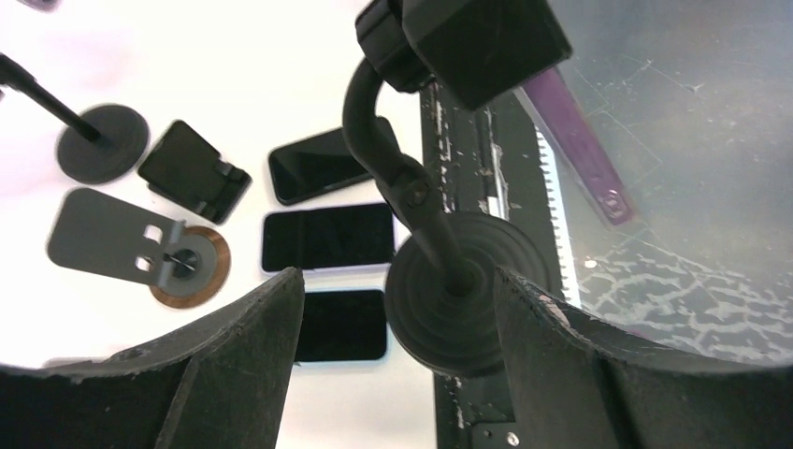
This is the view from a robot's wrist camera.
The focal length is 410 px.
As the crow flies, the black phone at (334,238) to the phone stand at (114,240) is 19.7 centimetres.
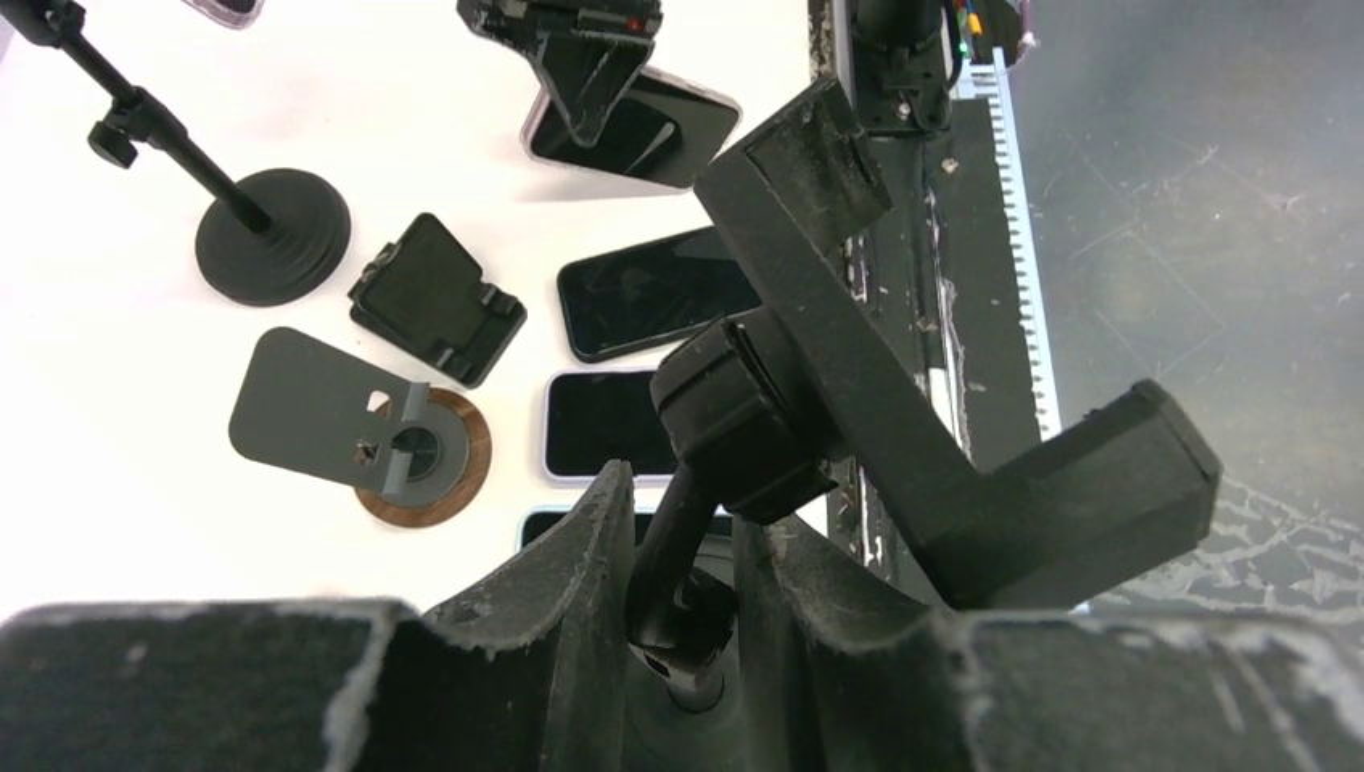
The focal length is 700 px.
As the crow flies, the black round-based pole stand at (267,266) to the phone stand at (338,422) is 20.7 centimetres.
